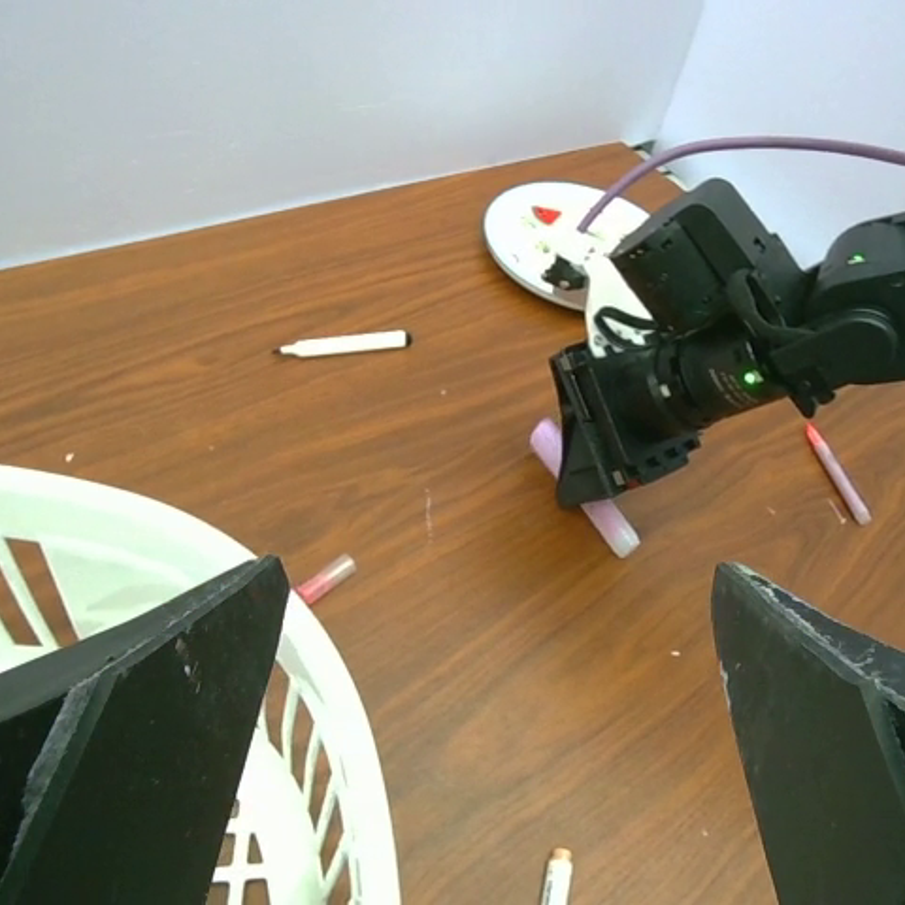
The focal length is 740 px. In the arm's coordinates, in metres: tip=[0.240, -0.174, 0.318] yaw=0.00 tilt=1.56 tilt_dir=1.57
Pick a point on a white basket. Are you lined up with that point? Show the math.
White basket: pixel (68, 536)
Where the gripper would land if lowered straight down: (404, 888)
Offset right in the image ≈ -0.162 m
Offset up in the image ≈ 0.101 m
Image right, in the arm's axes = (cos(yaw), sin(yaw)) = (cos(0.00), sin(0.00)) = (1.000, 0.000)
Image up, in the arm's axes = (-sin(yaw), cos(yaw)) = (0.000, 1.000)
Move = offset right × image right + offset up × image up = -0.162 × (1.000, 0.000) + 0.101 × (0.000, 1.000) = (-0.162, 0.101) m
Goal = tip + move = (0.240, -0.174) + (-0.162, 0.101) = (0.078, -0.073) m
Distance to move = √((-0.162)² + 0.101²) = 0.191 m
Lined up (within 0.02 m)? 0.191 ≥ 0.02, so no
